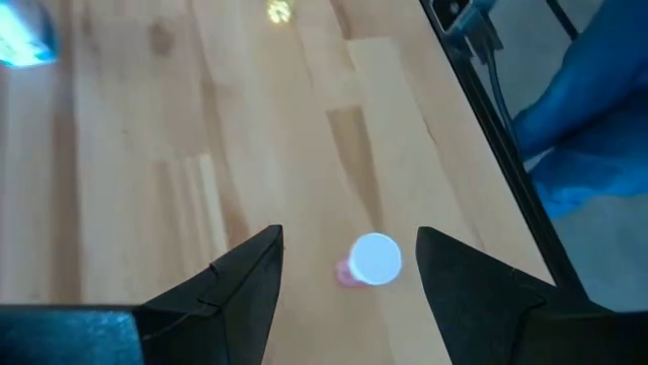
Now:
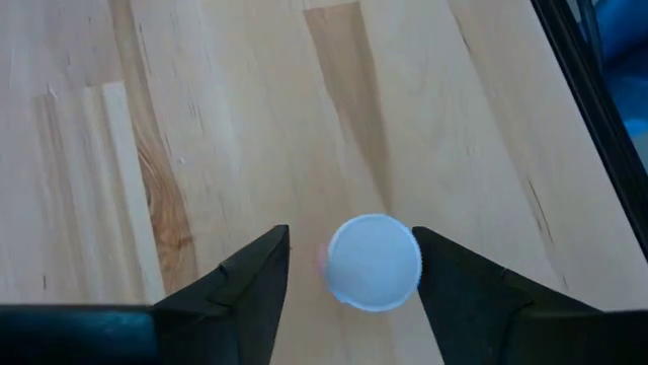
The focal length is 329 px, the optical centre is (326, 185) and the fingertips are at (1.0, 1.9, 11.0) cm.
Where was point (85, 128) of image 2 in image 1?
[186, 184]
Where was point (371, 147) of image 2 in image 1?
[368, 198]
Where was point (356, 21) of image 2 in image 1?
[359, 120]
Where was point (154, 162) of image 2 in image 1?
[230, 208]
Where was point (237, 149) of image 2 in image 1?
[282, 198]
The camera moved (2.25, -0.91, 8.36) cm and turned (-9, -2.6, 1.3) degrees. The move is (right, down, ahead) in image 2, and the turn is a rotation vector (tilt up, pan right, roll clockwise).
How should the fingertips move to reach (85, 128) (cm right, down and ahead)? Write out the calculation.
Same point in image 1: (186, 184)
Lens distortion: small
Corrected for the turn = (186, 184) rotated by (9, 2.6, -1.3) degrees = (201, 135)
Shift in x = 201 - 85 = 116 px
Pixels from centre = 201 - 326 = -125 px
Depth = (focal length * move right - pixels from centre * move ahead) / shift = (329 * 2.25 - (-125) * 8.36) / 116 = (740.25 - (-1045)) / 116 = 1785.25 / 116 = 15.4 cm
Right of the camera = (x - centre x) * depth / focal length = (85 - 326) * 15.4 / 329 = -11.3 cm
Down from the camera = (y - centre y) * depth / focal length = (128 - 185) * 15.4 / 329 = -2.7 cm
Offset = (right, down, depth) - fingertips = (-11.3, -2.7, 15.4) - (1.0, 1.9, 11.0) = (-12.3, -4.6, 4.4) cm
Would closing now pinch that exact spot? no
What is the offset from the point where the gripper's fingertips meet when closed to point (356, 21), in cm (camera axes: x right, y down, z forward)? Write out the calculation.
Same point in image 1: (359, 120)
Lens distortion: small
Corrected for the turn = (359, 120) rotated by (9, 2.6, -1.3) degrees = (374, 63)
Shift in y = 63 - 21 = 42 px
Pixels from centre = 63 - 185 = -122 px
Depth = (focal length * move down - pixels from centre * move ahead) / shift = (329 * (-0.91) - (-122) * 8.36) / 42 = (-299.39 - (-1019.92)) / 42 = 720.53 / 42 = 17.2 cm
Right of the camera = (x - centre x) * depth / focal length = (356 - 326) * 17.2 / 329 = 1.6 cm
Down from the camera = (y - centre y) * depth / focal length = (21 - 185) * 17.2 / 329 = -8.6 cm
Offset = (right, down, depth) - fingertips = (1.6, -8.6, 17.2) - (1.0, 1.9, 11.0) = (0.6, -10.5, 6.2) cm
Would closing now pinch that exact spot? no
